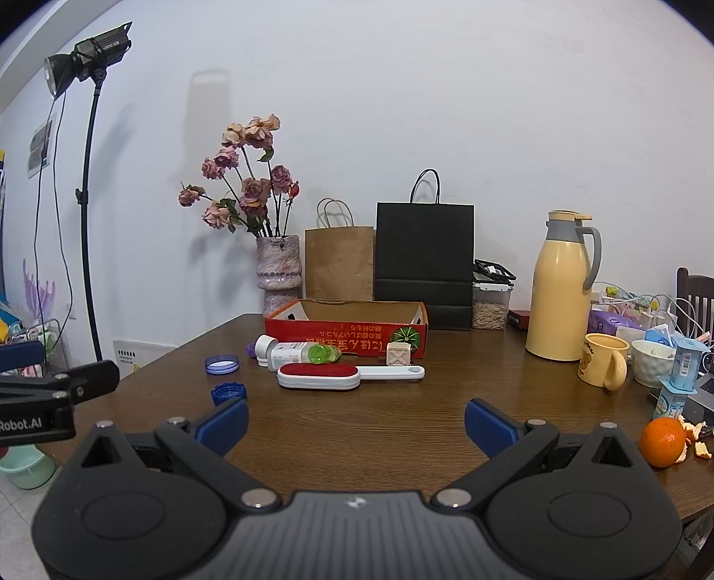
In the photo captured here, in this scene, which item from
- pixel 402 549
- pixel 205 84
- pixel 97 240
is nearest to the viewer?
pixel 402 549

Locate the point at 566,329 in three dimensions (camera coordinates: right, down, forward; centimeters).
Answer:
(43.5, 1.4, 59.6)

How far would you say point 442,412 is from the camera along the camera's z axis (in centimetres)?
45.1

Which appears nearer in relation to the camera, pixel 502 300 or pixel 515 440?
pixel 515 440

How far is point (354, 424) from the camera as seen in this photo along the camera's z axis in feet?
1.393

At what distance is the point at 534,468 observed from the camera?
6.9cm

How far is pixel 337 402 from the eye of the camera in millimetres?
484

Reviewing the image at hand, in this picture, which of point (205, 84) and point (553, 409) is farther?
point (205, 84)

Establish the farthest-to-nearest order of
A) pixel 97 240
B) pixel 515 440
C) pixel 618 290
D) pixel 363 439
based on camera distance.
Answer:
1. pixel 97 240
2. pixel 618 290
3. pixel 363 439
4. pixel 515 440

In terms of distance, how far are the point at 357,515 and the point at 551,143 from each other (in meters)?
1.110

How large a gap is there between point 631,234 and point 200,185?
4.907 feet

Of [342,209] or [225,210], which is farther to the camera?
[342,209]

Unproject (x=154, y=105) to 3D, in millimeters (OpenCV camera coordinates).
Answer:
(-830, -885, 944)

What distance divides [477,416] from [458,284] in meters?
0.756

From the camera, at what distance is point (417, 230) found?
82.9cm

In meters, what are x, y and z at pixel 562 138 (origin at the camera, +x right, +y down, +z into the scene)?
(0.638, -0.576, 0.769)

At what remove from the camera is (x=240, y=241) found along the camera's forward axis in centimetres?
103.2

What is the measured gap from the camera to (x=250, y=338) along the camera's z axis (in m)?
0.788

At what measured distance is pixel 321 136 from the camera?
0.902 metres

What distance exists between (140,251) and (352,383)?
3.686 feet

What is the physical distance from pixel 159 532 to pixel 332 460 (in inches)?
13.13

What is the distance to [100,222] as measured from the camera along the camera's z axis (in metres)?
1.115

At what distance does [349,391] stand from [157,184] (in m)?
1.119
